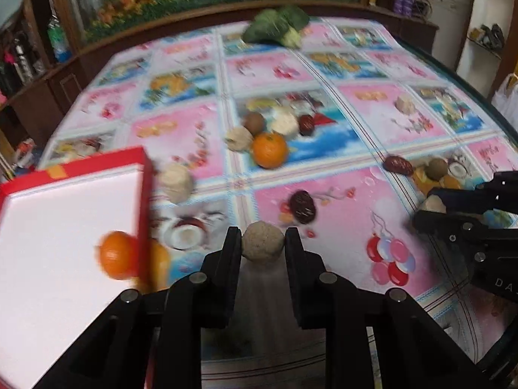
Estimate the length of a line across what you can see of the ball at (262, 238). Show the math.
Real size ≈ 2.2 cm
Edge pixels: (262, 262), (263, 221)
Size in pixels = √((263 − 262)² + (262 − 221)²) = 41 px
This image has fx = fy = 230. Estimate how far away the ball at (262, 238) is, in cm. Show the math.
Depth = focal length × real size ÷ size in pixels = 230 × 2.2 ÷ 41 = 12.3 cm
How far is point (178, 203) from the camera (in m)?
0.19
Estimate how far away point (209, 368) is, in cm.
10.3
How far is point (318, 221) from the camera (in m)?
0.17
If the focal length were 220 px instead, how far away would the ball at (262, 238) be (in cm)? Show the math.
Depth = focal length × real size ÷ size in pixels = 220 × 2.2 ÷ 41 = 11.8 cm
